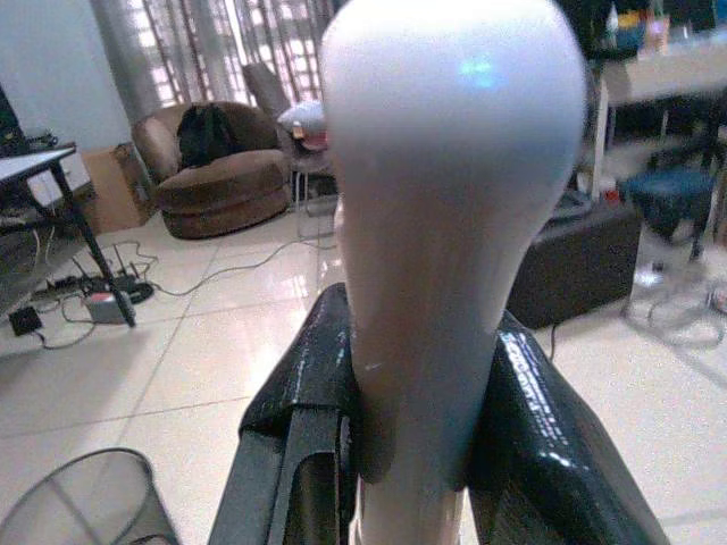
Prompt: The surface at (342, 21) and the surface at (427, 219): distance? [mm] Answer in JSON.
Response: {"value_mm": 29}

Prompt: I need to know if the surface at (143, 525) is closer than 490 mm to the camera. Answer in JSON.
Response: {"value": false}

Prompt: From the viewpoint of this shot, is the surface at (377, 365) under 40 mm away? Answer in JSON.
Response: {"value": false}

